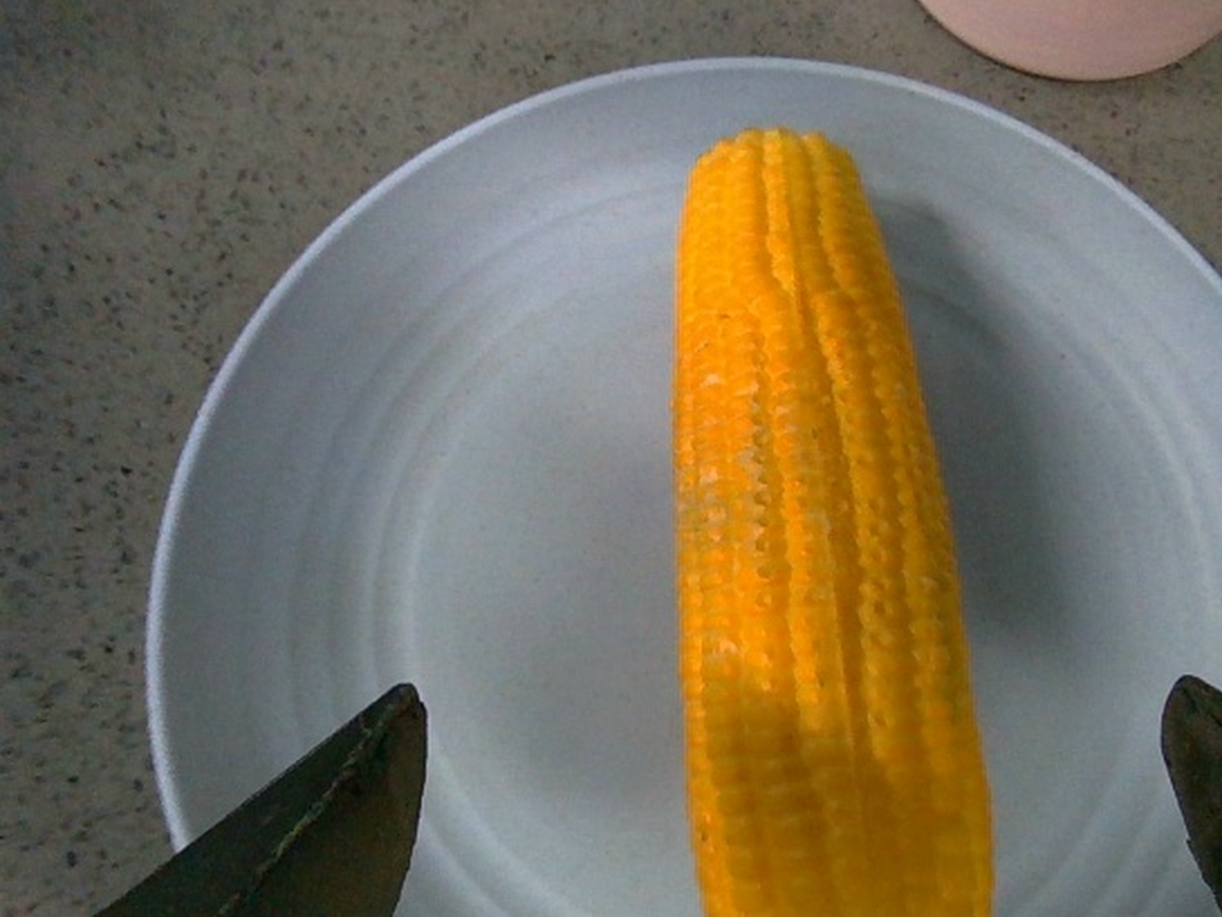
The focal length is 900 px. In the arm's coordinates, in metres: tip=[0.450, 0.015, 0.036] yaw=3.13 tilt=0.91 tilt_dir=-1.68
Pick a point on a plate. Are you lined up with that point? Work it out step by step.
Plate: at (420, 496)
Where the gripper would land if lowered vertically: (737, 746)
Offset right in the image ≈ -0.062 m
Offset up in the image ≈ 0.053 m
Image right, in the arm's axes = (cos(yaw), sin(yaw)) = (cos(3.13), sin(3.13)) = (-1.000, 0.012)
Image up, in the arm's axes = (-sin(yaw), cos(yaw)) = (-0.012, -1.000)
Move = offset right * image right + offset up * image up = -0.062 * (-1.000, 0.012) + 0.053 * (-0.012, -1.000) = (0.061, -0.054) m
New position = tip + move = (0.450, 0.015) + (0.061, -0.054) = (0.511, -0.039) m
Distance to move = sqrt(0.061^2 + (-0.054)^2) = 0.081 m
Lined up (within 0.02 m)? 0.081 >= 0.02, so no
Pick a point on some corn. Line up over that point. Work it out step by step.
Corn: at (839, 803)
Where the gripper would land if lowered vertically: (737, 746)
Offset right in the image ≈ 0.014 m
Offset up in the image ≈ -0.008 m
Image right, in the arm's axes = (cos(yaw), sin(yaw)) = (cos(3.13), sin(3.13)) = (-1.000, 0.012)
Image up, in the arm's axes = (-sin(yaw), cos(yaw)) = (-0.012, -1.000)
Move = offset right * image right + offset up * image up = 0.014 * (-1.000, 0.012) + (-0.008) * (-0.012, -1.000) = (-0.014, 0.008) m
New position = tip + move = (0.450, 0.015) + (-0.014, 0.008) = (0.436, 0.023) m
Distance to move = sqrt((-0.014)^2 + 0.008^2) = 0.016 m
Lined up before the move (within 0.02 m)? 0.016 < 0.02, so yes
